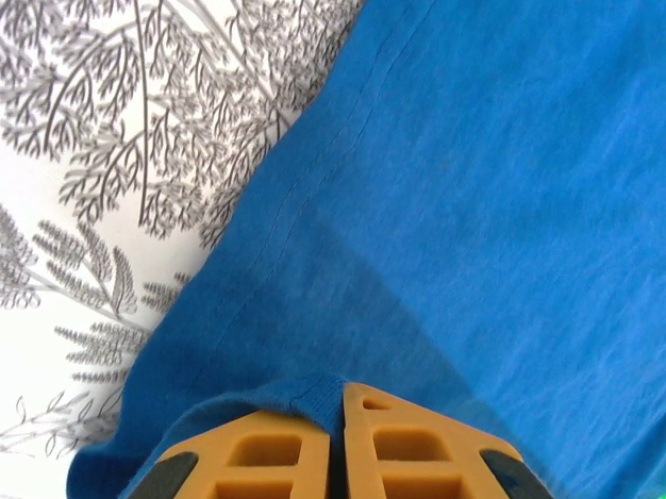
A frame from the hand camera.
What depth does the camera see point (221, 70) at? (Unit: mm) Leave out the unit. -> 99
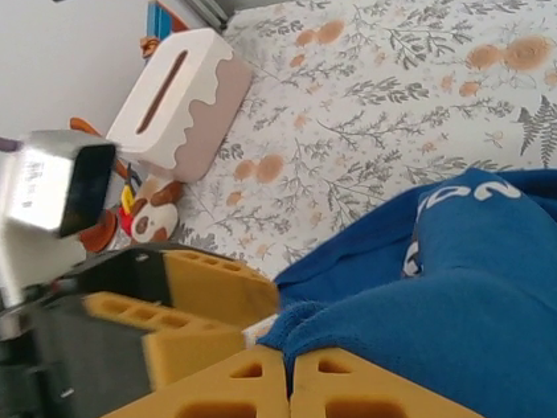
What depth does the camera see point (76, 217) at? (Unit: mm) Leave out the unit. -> 235
